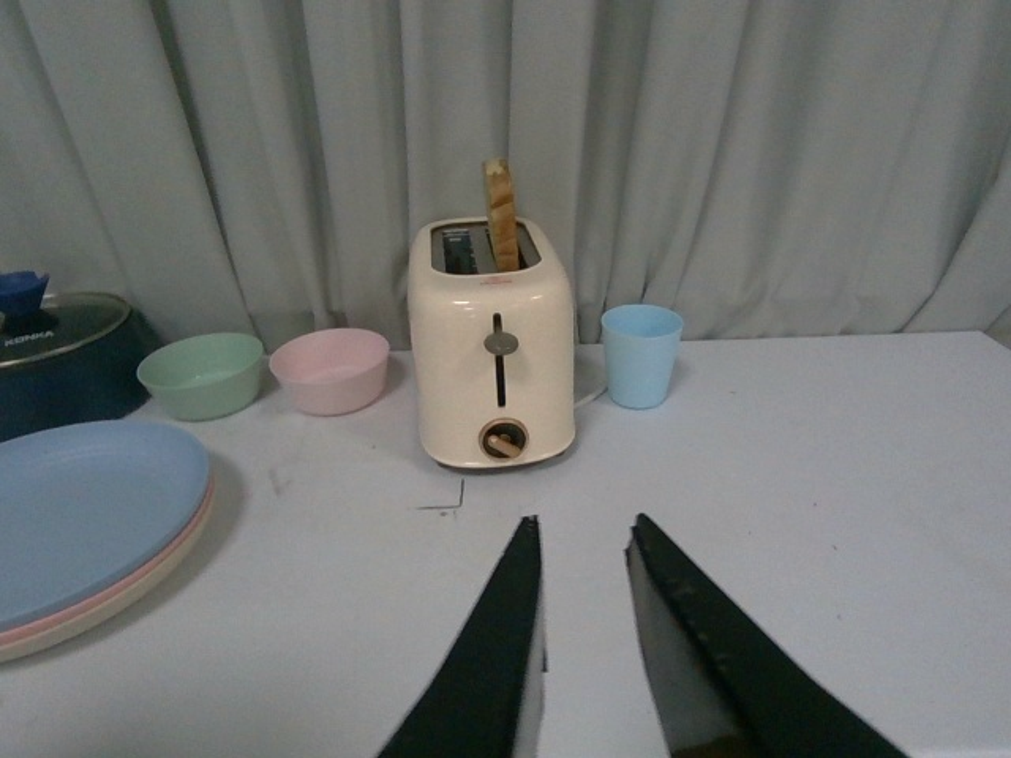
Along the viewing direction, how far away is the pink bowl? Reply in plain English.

The depth of the pink bowl is 594 millimetres.

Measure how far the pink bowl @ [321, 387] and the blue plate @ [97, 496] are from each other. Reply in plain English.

The vector from the pink bowl @ [321, 387] to the blue plate @ [97, 496] has a length of 201 millimetres.

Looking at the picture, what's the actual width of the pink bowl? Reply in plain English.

The real-world width of the pink bowl is close to 114 millimetres.

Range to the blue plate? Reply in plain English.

The range from the camera to the blue plate is 508 millimetres.

